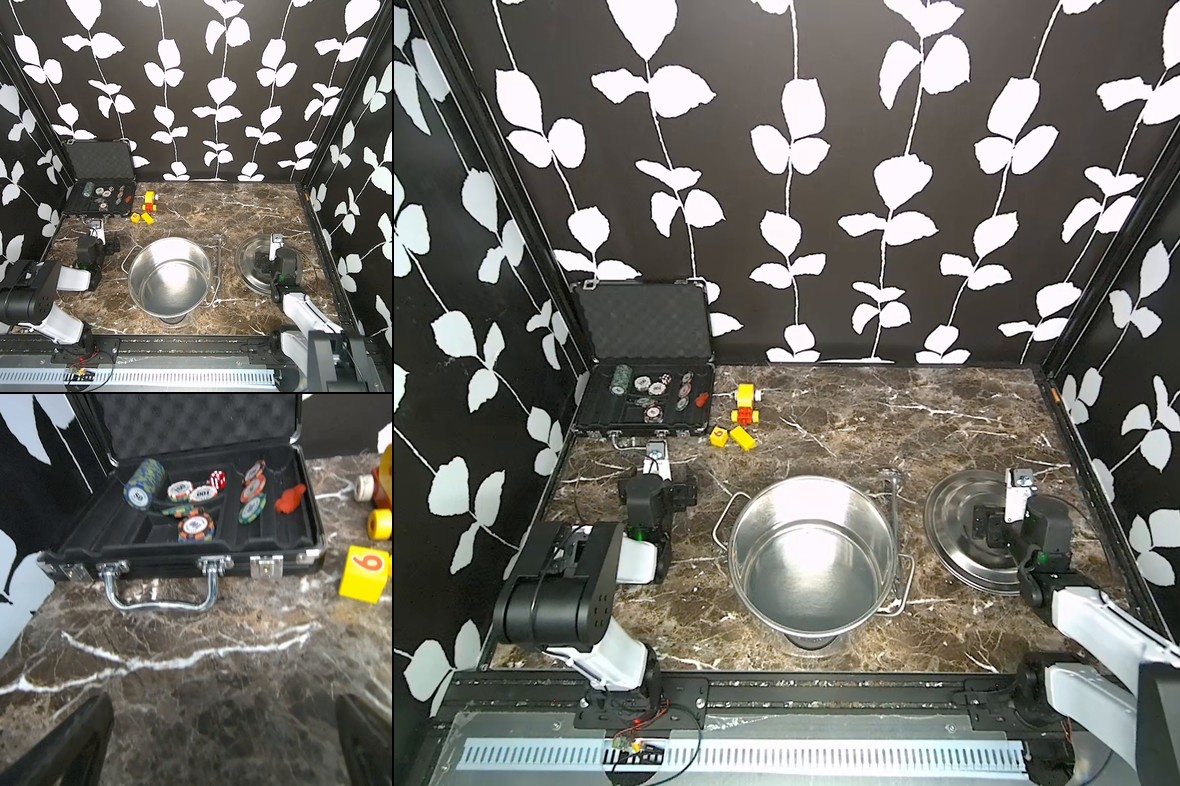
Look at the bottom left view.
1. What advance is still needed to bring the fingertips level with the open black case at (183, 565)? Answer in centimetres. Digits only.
13.3
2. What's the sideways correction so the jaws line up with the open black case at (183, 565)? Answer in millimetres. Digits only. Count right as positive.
-36
